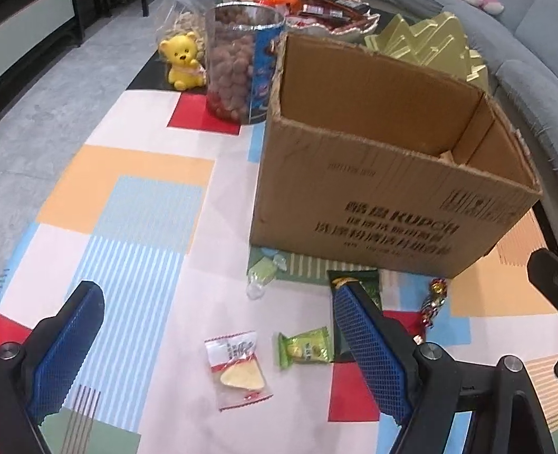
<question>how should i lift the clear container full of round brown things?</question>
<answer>keep it upright, grip it firmly</answer>
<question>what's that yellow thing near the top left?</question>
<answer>it's a little yellow bear figure.</answer>
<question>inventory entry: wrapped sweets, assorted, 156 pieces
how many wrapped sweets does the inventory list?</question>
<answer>156 pieces</answer>
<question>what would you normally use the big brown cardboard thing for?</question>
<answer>storing or shipping stuff</answer>
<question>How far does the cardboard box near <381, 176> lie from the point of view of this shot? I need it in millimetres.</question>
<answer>210 mm.</answer>
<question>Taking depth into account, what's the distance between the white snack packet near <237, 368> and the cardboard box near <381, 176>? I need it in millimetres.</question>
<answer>175 mm.</answer>
